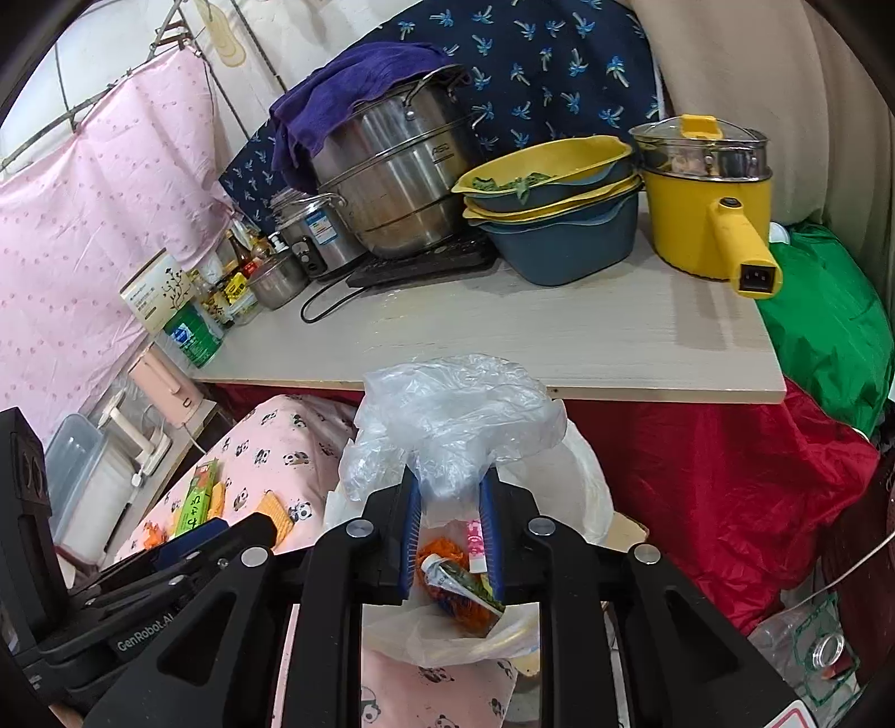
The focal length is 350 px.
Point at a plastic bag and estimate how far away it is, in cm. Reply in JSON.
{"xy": [448, 418], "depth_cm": 12.3}
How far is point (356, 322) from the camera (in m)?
0.555
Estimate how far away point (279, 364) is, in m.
0.578
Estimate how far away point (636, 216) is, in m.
0.343
